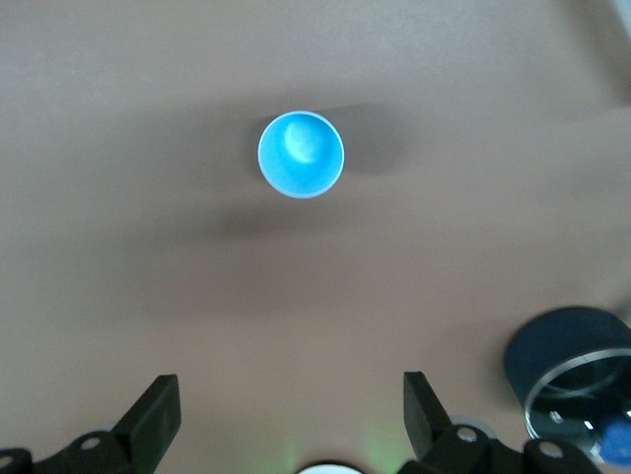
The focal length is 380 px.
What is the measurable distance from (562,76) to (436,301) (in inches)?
11.05

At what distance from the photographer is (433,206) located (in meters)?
0.436

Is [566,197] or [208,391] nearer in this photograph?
[566,197]

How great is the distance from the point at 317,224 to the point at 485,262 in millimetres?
207

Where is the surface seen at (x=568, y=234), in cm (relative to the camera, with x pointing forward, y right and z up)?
(43.6, 28.9, 0.5)

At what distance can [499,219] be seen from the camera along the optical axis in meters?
0.436

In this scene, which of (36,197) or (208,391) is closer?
(36,197)

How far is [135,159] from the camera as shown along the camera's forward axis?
0.440 m

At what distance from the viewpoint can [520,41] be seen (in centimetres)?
36.1

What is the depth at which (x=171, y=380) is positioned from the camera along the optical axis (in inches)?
5.71

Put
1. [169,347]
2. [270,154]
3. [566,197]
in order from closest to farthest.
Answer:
1. [270,154]
2. [566,197]
3. [169,347]

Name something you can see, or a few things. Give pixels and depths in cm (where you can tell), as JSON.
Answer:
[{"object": "canister", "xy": [572, 370]}, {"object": "empty blue cup", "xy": [301, 154], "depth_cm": 41.3}]

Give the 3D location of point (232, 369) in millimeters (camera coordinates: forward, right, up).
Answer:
(563, -127, -194)

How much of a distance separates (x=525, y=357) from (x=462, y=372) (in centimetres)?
9.6

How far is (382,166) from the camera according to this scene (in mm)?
422

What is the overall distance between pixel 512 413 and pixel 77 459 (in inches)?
24.02

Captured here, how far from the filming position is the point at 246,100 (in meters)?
0.404

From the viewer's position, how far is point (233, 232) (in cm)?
47.0
